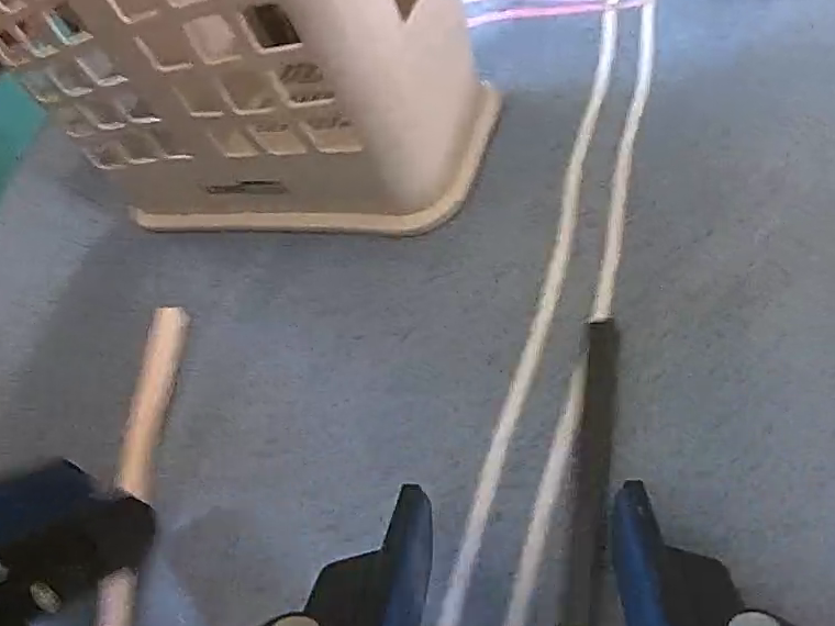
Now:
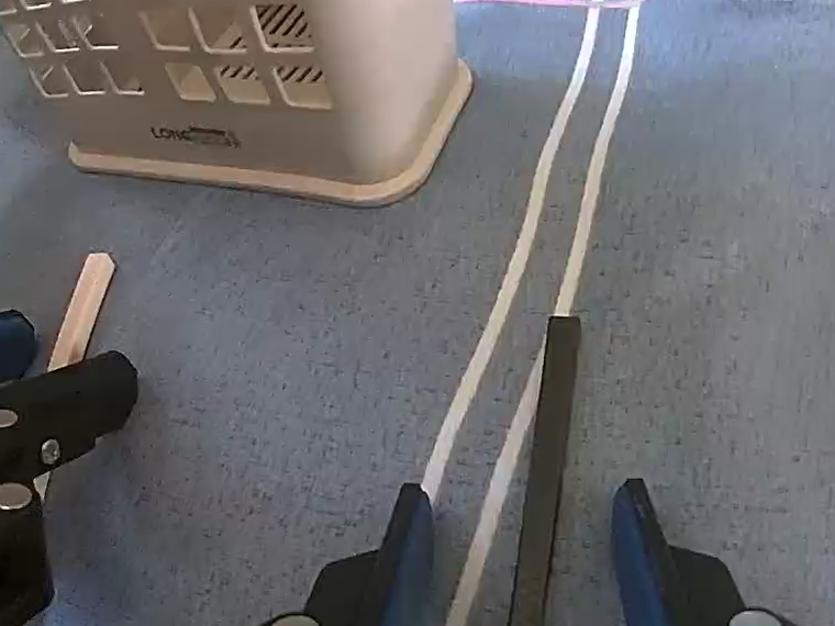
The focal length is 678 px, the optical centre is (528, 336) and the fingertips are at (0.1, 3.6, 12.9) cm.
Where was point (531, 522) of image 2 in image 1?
[579, 523]
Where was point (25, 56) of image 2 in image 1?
[75, 136]
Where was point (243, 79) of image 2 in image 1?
[278, 133]
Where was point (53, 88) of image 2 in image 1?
[107, 160]
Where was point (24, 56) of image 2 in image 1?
[74, 136]
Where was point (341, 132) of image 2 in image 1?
[375, 170]
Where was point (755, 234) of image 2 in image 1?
[782, 217]
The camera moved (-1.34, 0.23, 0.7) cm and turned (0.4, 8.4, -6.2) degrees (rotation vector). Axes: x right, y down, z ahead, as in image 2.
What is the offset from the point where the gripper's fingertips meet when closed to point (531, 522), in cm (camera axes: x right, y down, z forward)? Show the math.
Same point in image 1: (579, 523)
Lens distortion: small
With the camera's turn undone = (579, 523) rotated by (-0.4, -8.4, 6.2) degrees = (459, 528)
Disparity in x = 459 - 531 = -72 px
Pixels from centre = 459 - 528 = -69 px
Depth = (focal length * move right - pixels from centre * move ahead) / disparity = (678 * (-1.34) - (-69) * 0.7) / (-72) = (-908.52 - (-48.3)) / (-72) = -860.22 / (-72) = 11.9 cm
Right of the camera = (x - centre x) * depth / focal length = (531 - 528) * 11.9 / 678 = 0.1 cm
Down from the camera = (y - centre y) * depth / focal length = (522 - 336) * 11.9 / 678 = 3.3 cm
Offset = (right, down, depth) - fingertips = (0.1, 3.3, 11.9) - (0.1, 3.6, 12.9) = (0.0, -0.3, -1.0) cm
If I closed now, would that point be between the fingertips? yes
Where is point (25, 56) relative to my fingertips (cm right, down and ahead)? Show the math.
Same point in image 1: (75, 136)
Lens distortion: too large to triangulate
Depth by eye: about 14.3 cm
Right of the camera: about -14.5 cm
Down from the camera: about -8.1 cm
Offset = (right, down, depth) - fingertips = (-14.5, -8.1, 14.3) - (0.1, 3.6, 12.9) = (-14.6, -11.7, 1.4) cm
If I closed now, would that point be between the fingertips? no
